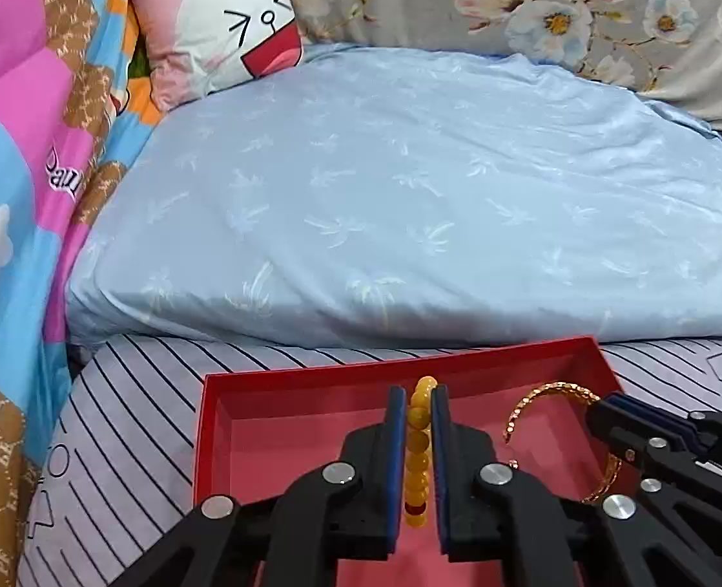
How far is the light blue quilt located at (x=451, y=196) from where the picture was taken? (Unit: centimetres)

36.7 centimeters

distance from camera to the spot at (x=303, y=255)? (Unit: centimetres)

29.8 centimeters

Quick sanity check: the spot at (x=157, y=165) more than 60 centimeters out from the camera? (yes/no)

No

